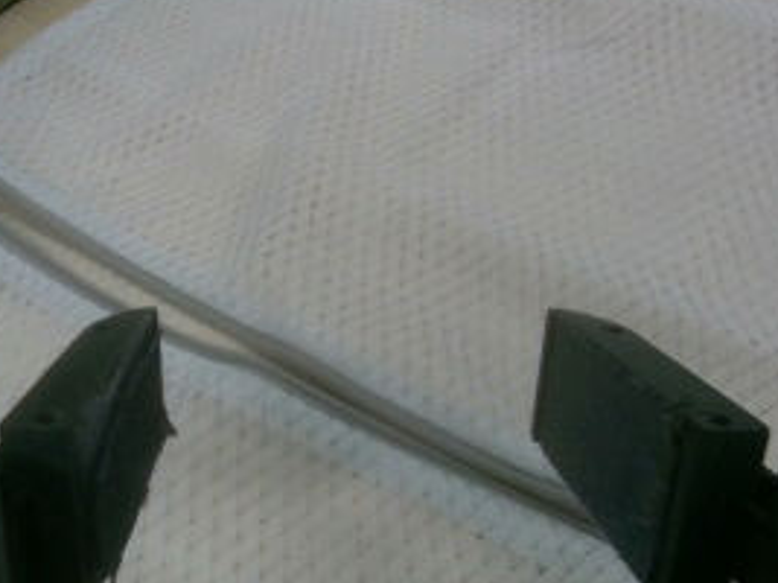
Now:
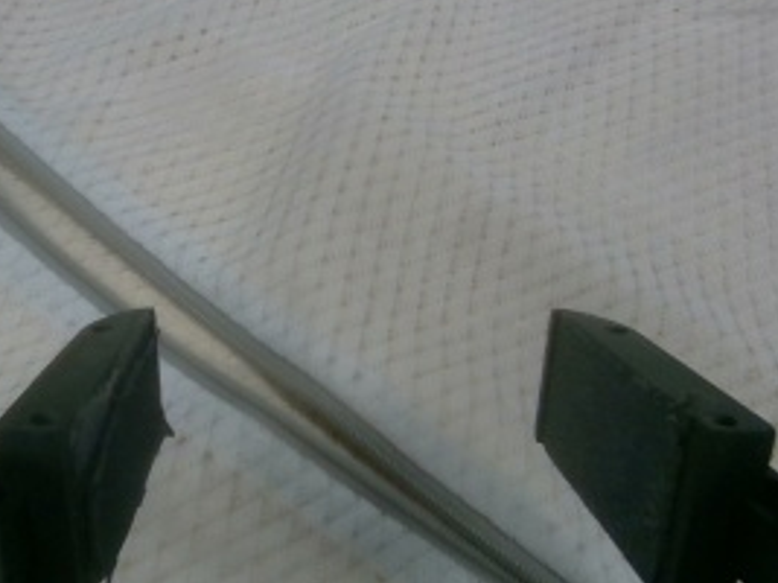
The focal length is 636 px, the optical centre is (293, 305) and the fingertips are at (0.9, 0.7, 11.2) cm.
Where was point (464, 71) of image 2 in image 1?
[379, 117]
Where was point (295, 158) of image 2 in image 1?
[259, 196]
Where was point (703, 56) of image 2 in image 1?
[558, 81]
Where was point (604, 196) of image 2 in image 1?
[495, 191]
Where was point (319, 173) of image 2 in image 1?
[276, 203]
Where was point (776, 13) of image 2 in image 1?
[607, 42]
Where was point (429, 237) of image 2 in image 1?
[364, 236]
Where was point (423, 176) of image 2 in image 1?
[354, 195]
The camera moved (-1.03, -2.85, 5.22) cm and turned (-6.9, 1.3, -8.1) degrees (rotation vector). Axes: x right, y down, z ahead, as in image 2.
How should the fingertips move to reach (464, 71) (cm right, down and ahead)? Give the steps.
In image 1: (379, 117)
Lens distortion: small
Corrected for the turn = (379, 117) rotated by (6.9, -1.3, 8.1) degrees = (400, 45)
Disparity in x = 400 - 464 = -64 px
Pixels from centre = 400 - 293 = 107 px
Depth = (focal length × move right - pixels from centre × move ahead) / disparity = (636 × (-1.03) - 107 × 5.22) / (-64) = (-655.08 - 558.54) / (-64) = -1213.62 / (-64) = 19.0 cm
Right of the camera = (x - centre x) × depth / focal length = (464 - 293) × 19.0 / 636 = 5.1 cm
Down from the camera = (y - centre y) × depth / focal length = (71 - 305) × 19.0 / 636 = -7.0 cm
From the fingertips = (right, down, depth) - fingertips = (5.1, -7.0, 19.0) - (0.9, 0.7, 11.2) = (4.2, -7.7, 7.8) cm
Is that point where the fingertips would close? no
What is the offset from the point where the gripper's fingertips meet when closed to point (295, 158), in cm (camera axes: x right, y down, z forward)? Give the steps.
In image 1: (259, 196)
Lens distortion: small
Corrected for the turn = (259, 196) rotated by (6.9, -1.3, 8.1) degrees = (265, 110)
Disparity in y = 110 - 158 = -48 px
Pixels from centre = 110 - 305 = -195 px
Depth = (focal length × move down - pixels from centre × move ahead) / disparity = (636 × (-2.85) - (-195) × 5.22) / (-48) = (-1812.6 - (-1017.9)) / (-48) = -794.7 / (-48) = 16.6 cm
Right of the camera = (x - centre x) × depth / focal length = (295 - 293) × 16.6 / 636 = 0.1 cm
Down from the camera = (y - centre y) × depth / focal length = (158 - 305) × 16.6 / 636 = -3.8 cm
From the fingertips = (right, down, depth) - fingertips = (0.1, -3.8, 16.6) - (0.9, 0.7, 11.2) = (-0.8, -4.5, 5.4) cm
Is that point where the fingertips would close? no
